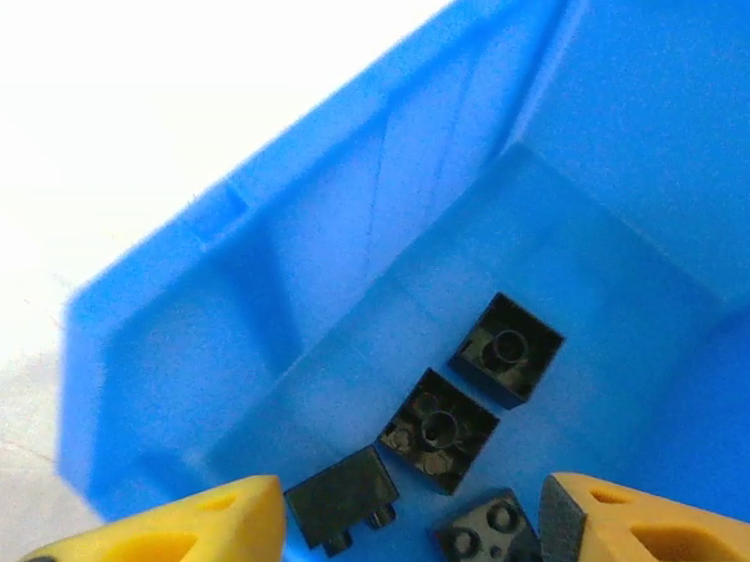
(1) Sorting the image centre and the blue bin at 608,164 by x descending, which comes first, the object or the centre?
Solution: The object.
(2) If this photo were printed as a transparency, would the blue bin at 608,164 appear on the right or left when viewed face-down?
Solution: Left.
